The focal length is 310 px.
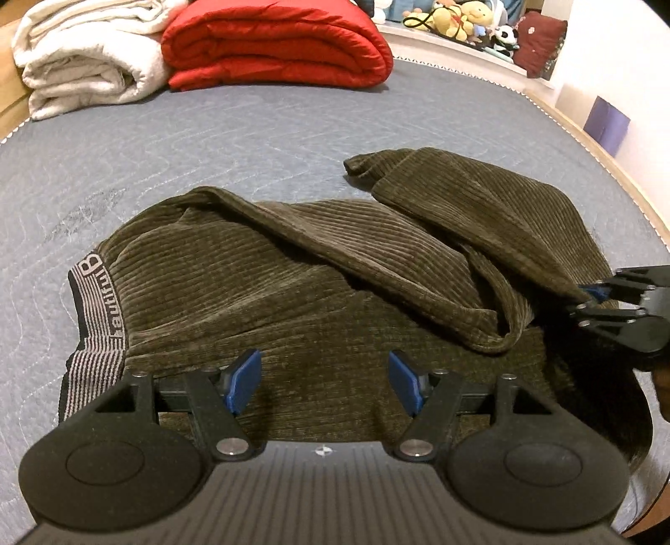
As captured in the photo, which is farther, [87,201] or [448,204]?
[87,201]

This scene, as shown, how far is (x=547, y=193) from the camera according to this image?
0.987 ft

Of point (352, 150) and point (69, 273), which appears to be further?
point (352, 150)

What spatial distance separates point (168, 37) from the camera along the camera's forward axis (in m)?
0.50

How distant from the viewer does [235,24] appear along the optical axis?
1.655 ft

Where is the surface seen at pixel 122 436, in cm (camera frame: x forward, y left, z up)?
(5.5, 4.7, -3.6)

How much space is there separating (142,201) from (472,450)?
42.9cm

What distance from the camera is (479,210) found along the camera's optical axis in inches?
10.98

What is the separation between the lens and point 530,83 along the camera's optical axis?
102.0 centimetres

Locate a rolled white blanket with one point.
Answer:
[83, 55]

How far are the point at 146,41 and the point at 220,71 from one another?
0.23 metres

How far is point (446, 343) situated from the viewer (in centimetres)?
24.7

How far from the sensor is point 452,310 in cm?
23.8

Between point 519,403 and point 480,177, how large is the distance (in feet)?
0.94

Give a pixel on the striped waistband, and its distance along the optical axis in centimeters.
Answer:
(96, 302), 22.6 centimeters

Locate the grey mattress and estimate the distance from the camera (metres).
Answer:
(251, 138), 0.471 metres

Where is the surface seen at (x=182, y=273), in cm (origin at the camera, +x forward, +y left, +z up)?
(25.9, 12.7, 0.6)

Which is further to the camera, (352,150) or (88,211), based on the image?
(352,150)

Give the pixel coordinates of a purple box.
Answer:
(606, 123)

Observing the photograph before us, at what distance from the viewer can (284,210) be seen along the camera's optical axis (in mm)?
305

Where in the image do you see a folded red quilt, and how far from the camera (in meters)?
(276,42), 0.565 meters

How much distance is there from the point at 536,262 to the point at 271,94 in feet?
2.11
